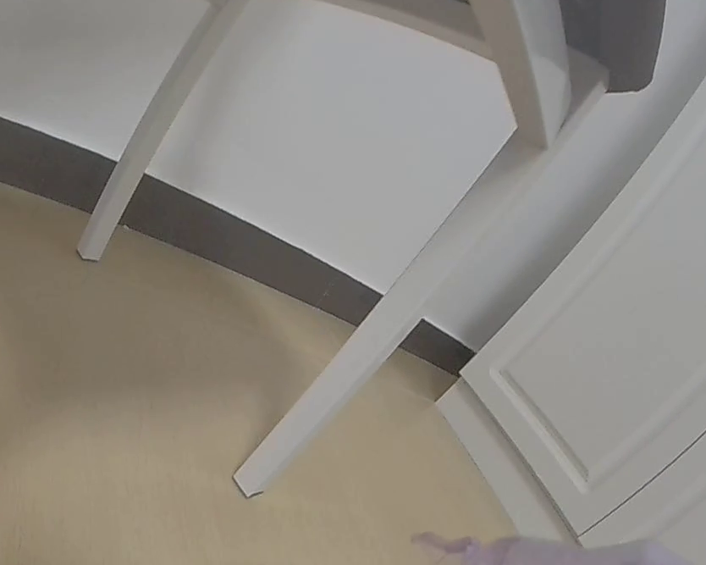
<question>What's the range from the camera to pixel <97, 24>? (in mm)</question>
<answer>In camera coordinates, pixel <97, 24> has a depth of 514 mm.</answer>
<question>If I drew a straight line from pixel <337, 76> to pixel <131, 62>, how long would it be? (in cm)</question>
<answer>distance from pixel <337, 76> to pixel <131, 62> is roughly 31.5 cm</answer>
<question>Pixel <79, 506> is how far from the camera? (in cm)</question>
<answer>The camera sees pixel <79, 506> at a depth of 22.2 cm.</answer>
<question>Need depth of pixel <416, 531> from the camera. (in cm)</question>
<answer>In camera coordinates, pixel <416, 531> has a depth of 48.2 cm.</answer>
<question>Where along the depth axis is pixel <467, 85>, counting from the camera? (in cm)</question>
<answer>Pixel <467, 85> has a depth from the camera of 83.2 cm.</answer>
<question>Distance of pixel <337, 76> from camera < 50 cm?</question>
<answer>no</answer>
